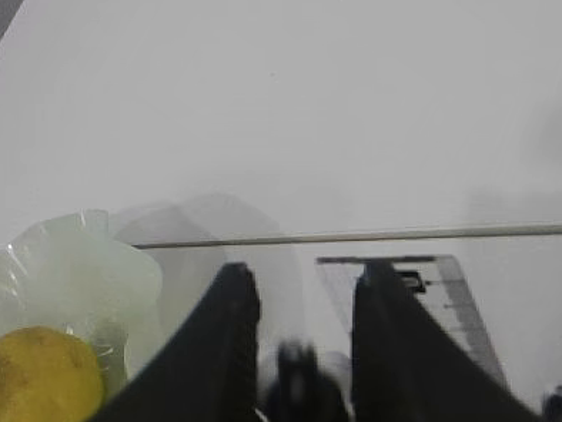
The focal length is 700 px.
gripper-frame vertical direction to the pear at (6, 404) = down
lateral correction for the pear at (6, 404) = left
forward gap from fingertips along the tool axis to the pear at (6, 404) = 14.5 cm
